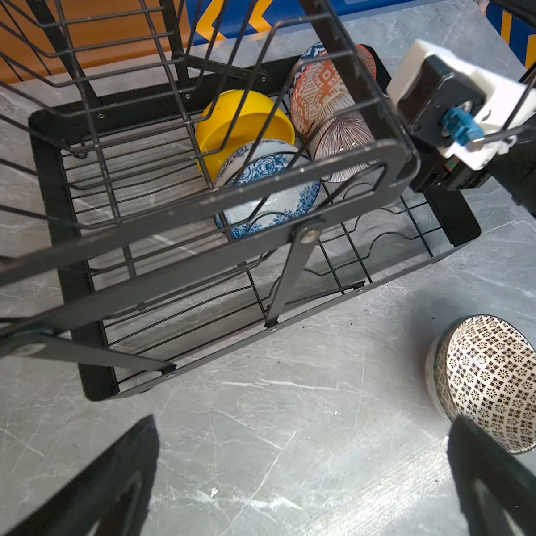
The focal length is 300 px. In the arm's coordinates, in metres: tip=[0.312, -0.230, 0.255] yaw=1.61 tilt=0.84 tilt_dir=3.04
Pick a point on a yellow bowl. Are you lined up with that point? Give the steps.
Yellow bowl: pixel (240, 125)
Where the gripper would land, going straight down: (268, 400)
Gap right in the image ≈ -0.040 m
Gap up in the image ≈ 0.235 m
Image right, in the arm's axes = (cos(yaw), sin(yaw)) = (cos(1.61), sin(1.61)) = (-0.039, 0.999)
Image up, in the arm's axes = (-sin(yaw), cos(yaw)) = (-0.999, -0.039)
Move = gap right × image right + gap up × image up = -0.040 × (-0.039, 0.999) + 0.235 × (-0.999, -0.039) = (-0.233, -0.049) m
Target = tip + move = (0.312, -0.230) + (-0.233, -0.049) = (0.079, -0.279) m
Distance to move = √((-0.233)² + (-0.049)²) = 0.238 m
Lined up (within 0.02 m)? 0.238 ≥ 0.02, so no
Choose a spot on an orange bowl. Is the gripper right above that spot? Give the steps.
Orange bowl: pixel (319, 93)
Where the gripper would land, going straight down: (268, 400)
Gap right in the image ≈ 0.040 m
Gap up in the image ≈ 0.296 m
Image right, in the arm's axes = (cos(yaw), sin(yaw)) = (cos(1.61), sin(1.61)) = (-0.039, 0.999)
Image up, in the arm's axes = (-sin(yaw), cos(yaw)) = (-0.999, -0.039)
Move = gap right × image right + gap up × image up = 0.040 × (-0.039, 0.999) + 0.296 × (-0.999, -0.039) = (-0.297, 0.028) m
Target = tip + move = (0.312, -0.230) + (-0.297, 0.028) = (0.015, -0.202) m
Distance to move = √((-0.297)² + 0.028²) = 0.298 m
Lined up (within 0.02 m)? 0.298 ≥ 0.02, so no
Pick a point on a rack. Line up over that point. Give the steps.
Rack: pixel (49, 177)
Where the gripper would land, going straight down: (268, 400)
Gap right in the image ≈ -0.231 m
Gap up in the image ≈ 0.201 m
Image right, in the arm's axes = (cos(yaw), sin(yaw)) = (cos(1.61), sin(1.61)) = (-0.039, 0.999)
Image up, in the arm's axes = (-sin(yaw), cos(yaw)) = (-0.999, -0.039)
Move = gap right × image right + gap up × image up = -0.231 × (-0.039, 0.999) + 0.201 × (-0.999, -0.039) = (-0.192, -0.239) m
Target = tip + move = (0.312, -0.230) + (-0.192, -0.239) = (0.120, -0.469) m
Distance to move = √((-0.192)² + (-0.239)²) = 0.307 m
Lined up to begin with (within 0.02 m)? 0.307 ≥ 0.02, so no
